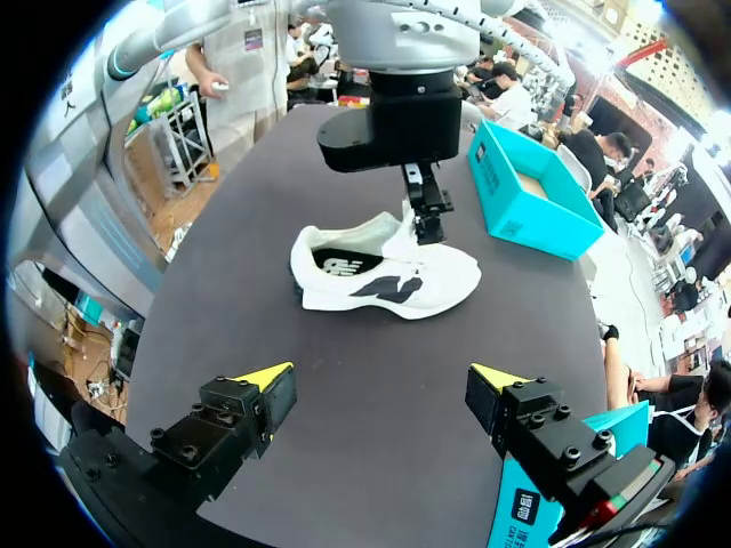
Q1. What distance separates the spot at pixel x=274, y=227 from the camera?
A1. 41 cm

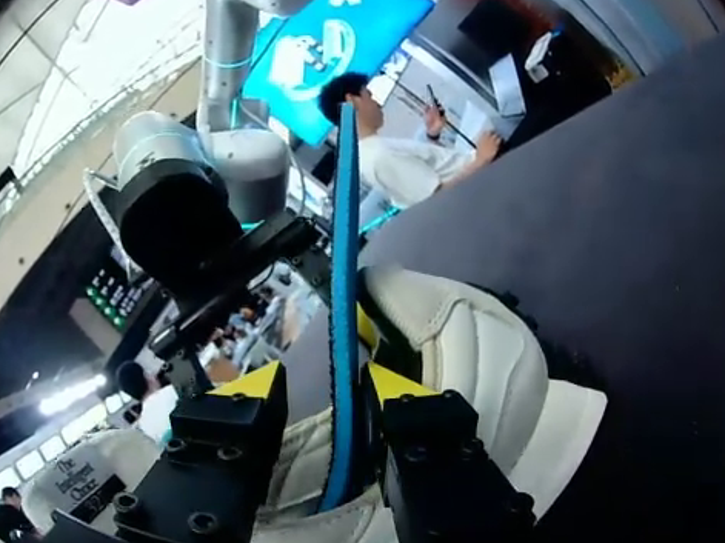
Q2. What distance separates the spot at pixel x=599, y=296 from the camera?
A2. 15 cm

